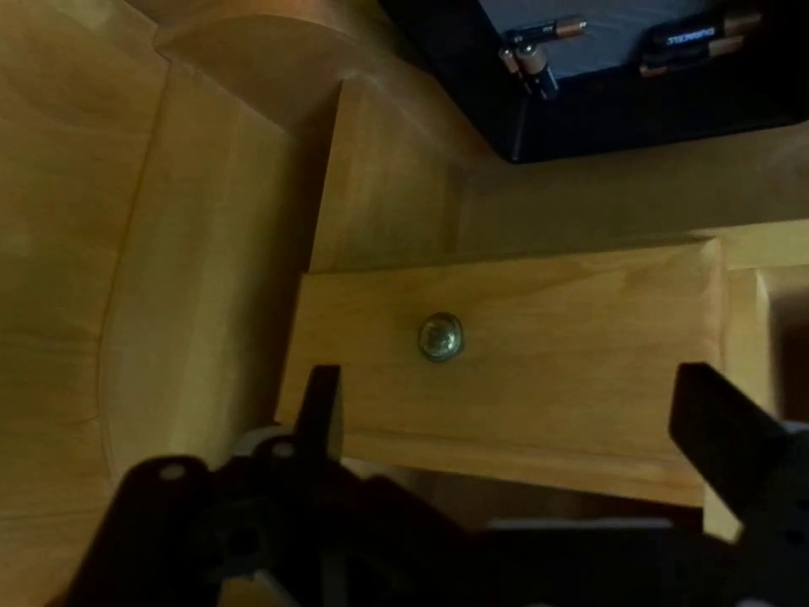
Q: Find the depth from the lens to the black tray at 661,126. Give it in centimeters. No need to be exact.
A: 35
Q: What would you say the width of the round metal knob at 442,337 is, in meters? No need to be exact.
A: 0.02
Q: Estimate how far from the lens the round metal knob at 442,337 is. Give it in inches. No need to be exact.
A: 10
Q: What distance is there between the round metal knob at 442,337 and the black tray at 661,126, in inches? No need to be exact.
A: 8
